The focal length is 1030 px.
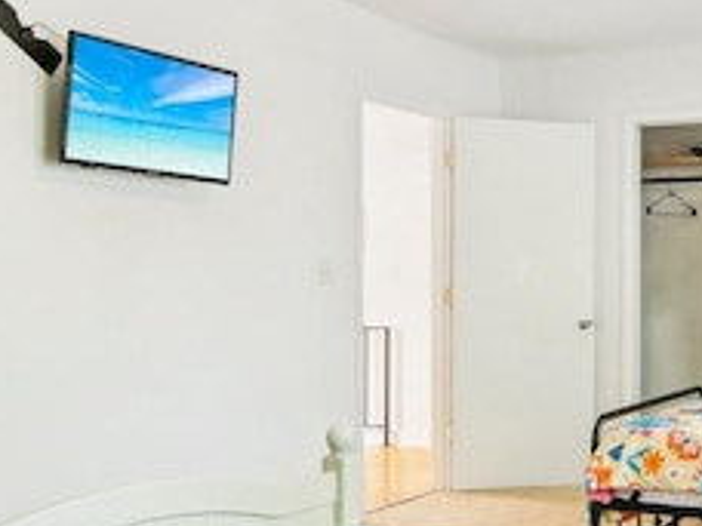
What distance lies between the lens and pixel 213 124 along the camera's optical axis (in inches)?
158

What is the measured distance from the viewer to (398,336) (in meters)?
6.83

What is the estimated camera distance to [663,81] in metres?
5.31

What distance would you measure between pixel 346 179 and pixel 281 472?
1.31 meters

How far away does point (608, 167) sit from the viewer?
5.48 metres

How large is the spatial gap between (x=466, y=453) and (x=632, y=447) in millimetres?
1904

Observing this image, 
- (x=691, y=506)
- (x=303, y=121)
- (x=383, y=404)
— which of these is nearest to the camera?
(x=691, y=506)

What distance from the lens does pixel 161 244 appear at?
395 centimetres

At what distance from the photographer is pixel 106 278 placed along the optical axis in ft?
12.4

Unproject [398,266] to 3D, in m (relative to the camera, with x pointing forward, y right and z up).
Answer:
(6.85, 0.34, -0.02)

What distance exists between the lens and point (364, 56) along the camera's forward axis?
4.92 meters

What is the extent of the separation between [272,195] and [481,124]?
1494mm

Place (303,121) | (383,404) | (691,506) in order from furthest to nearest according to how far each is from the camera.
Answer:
(383,404)
(303,121)
(691,506)

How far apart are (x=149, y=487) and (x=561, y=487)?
11.5 feet

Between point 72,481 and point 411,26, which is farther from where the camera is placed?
point 411,26

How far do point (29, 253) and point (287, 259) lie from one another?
1183 mm

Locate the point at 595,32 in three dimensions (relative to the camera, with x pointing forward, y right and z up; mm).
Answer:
(5081, 1239, 1173)

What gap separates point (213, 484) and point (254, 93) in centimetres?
235

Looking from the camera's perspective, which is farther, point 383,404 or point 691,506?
point 383,404

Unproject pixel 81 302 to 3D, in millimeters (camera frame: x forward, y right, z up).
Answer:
(3690, -861, -136)

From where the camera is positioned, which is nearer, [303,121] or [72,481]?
[72,481]

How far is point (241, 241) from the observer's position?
14.0 feet

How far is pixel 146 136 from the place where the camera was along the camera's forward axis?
12.4ft
